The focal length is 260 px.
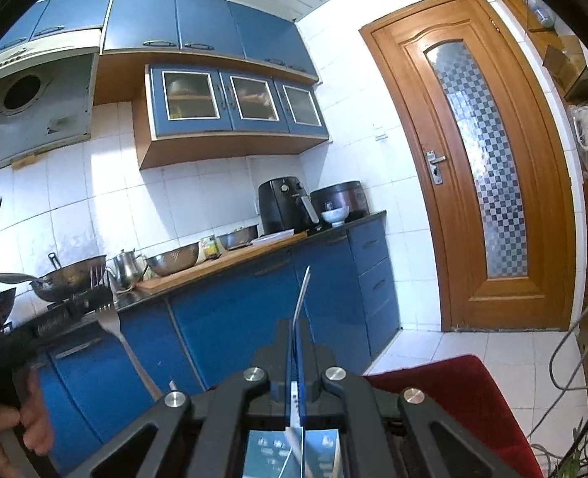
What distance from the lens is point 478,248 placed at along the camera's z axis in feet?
3.585

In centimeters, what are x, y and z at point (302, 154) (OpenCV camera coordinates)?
(6.5, -61.2, 177.6)

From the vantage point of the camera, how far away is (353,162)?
1.529m

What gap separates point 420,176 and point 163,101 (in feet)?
4.285

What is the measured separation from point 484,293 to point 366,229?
2.563 feet

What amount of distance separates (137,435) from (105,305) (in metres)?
0.185

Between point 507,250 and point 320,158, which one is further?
point 320,158

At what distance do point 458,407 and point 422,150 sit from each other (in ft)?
4.200

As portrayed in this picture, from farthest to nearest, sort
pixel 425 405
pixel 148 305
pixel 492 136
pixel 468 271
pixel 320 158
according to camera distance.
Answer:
pixel 320 158
pixel 468 271
pixel 492 136
pixel 148 305
pixel 425 405

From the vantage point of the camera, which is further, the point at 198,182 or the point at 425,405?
the point at 198,182

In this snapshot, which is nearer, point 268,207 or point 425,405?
point 425,405

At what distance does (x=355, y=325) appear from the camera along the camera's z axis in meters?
1.170

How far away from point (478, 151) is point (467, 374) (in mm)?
1155

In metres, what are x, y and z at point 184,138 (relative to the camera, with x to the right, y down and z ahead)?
(-0.445, -0.421, 0.922)

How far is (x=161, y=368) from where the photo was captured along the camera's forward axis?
1.837ft

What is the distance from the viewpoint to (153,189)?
1084 mm

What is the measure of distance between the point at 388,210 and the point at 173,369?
135.5 centimetres

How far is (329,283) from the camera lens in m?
1.069

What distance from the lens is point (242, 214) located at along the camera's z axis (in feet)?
4.652

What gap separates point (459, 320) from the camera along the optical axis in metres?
1.228

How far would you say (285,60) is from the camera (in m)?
1.281

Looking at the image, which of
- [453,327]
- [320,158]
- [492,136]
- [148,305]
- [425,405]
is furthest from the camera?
[320,158]

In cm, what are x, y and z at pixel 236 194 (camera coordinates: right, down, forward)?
(-32.2, -25.6, 141.0)
